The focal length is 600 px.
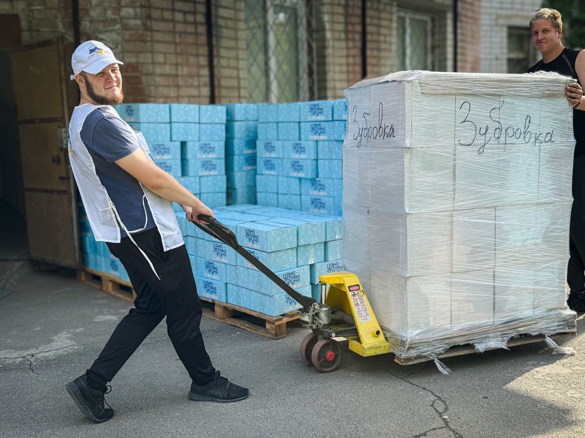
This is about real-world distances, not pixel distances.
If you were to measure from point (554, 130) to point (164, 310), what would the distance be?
2.91m

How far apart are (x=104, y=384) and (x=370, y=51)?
728 cm

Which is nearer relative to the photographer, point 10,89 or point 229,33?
point 229,33

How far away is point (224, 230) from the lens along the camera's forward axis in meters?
3.55

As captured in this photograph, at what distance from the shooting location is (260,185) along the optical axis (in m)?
6.40

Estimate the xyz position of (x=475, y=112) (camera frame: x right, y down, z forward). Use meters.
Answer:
(1.18, -0.69, 3.90)

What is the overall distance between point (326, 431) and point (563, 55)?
3.52m

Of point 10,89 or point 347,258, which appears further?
point 10,89

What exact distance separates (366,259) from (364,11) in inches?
239

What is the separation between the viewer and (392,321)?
399 cm

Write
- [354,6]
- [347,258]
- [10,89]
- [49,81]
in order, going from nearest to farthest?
[347,258] < [49,81] < [354,6] < [10,89]

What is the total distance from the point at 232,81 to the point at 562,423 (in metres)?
5.84

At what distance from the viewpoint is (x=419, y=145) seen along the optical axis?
3732 millimetres

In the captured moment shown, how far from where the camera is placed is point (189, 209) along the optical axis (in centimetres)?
358

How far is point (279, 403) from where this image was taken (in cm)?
366

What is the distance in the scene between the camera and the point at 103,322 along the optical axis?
5.40 metres

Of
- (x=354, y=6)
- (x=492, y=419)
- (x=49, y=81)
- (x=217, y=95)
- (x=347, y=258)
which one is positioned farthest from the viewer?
(x=354, y=6)

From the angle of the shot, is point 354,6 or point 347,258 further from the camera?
point 354,6

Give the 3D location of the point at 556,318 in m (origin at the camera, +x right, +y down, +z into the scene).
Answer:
(1.90, 0.72, 4.36)

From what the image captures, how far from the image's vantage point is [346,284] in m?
4.02

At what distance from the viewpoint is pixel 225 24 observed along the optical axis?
7.75 metres

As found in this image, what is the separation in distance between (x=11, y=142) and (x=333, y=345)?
9.71 m

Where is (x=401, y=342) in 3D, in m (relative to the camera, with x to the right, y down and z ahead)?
(0.70, 0.80, 3.89)
